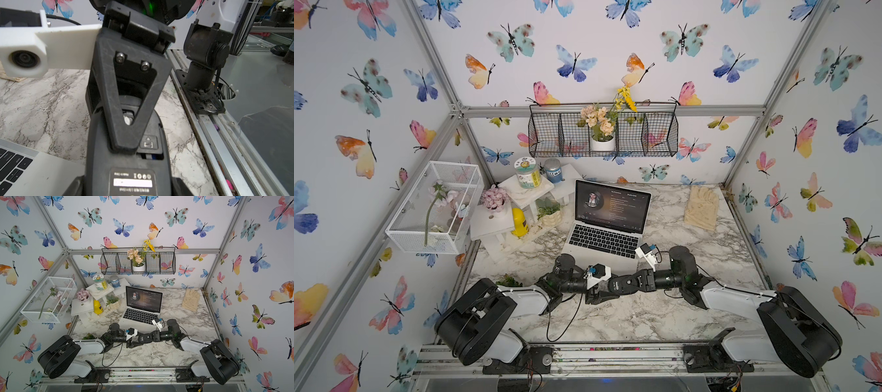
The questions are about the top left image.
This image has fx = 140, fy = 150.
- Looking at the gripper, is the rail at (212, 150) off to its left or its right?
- right
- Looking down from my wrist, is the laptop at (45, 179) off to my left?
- yes
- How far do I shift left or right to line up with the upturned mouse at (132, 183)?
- right 0.3cm
